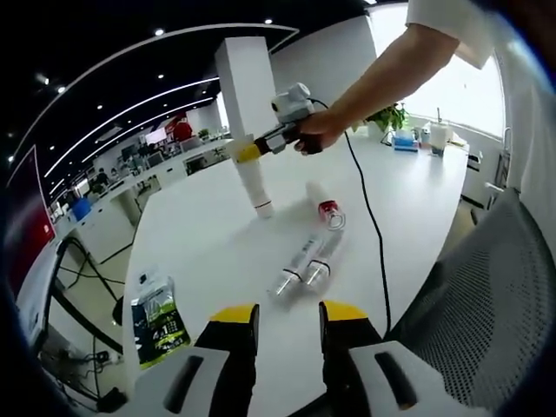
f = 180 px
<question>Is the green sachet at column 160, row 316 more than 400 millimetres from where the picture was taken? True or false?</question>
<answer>False.</answer>
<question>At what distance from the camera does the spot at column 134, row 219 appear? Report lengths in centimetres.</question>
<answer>234.3 centimetres.</answer>
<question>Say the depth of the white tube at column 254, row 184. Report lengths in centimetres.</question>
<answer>37.3 centimetres.</answer>
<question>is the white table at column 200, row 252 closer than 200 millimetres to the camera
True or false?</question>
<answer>False.</answer>
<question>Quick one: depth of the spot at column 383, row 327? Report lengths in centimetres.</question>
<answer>16.1 centimetres.</answer>
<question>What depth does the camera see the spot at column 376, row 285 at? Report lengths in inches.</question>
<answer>8.4 inches.</answer>
